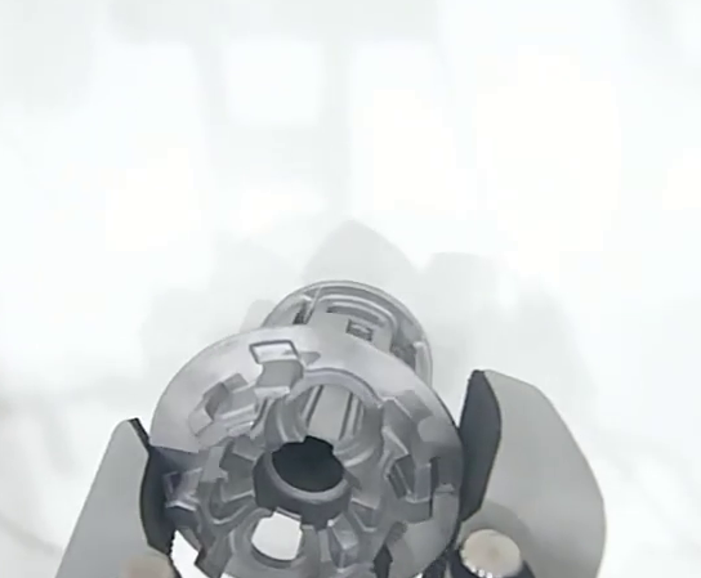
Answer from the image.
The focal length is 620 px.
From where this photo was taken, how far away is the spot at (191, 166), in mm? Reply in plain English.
Maybe 147 mm.
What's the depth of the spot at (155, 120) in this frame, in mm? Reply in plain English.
Looks like 145 mm.
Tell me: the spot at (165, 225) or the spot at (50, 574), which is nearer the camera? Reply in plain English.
the spot at (165, 225)
